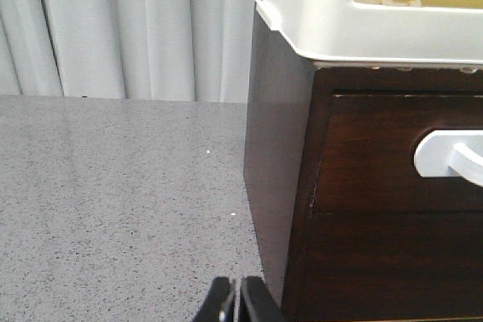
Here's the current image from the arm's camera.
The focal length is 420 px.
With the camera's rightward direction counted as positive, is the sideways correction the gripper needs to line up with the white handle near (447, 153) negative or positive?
Positive
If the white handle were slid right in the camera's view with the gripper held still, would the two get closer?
No
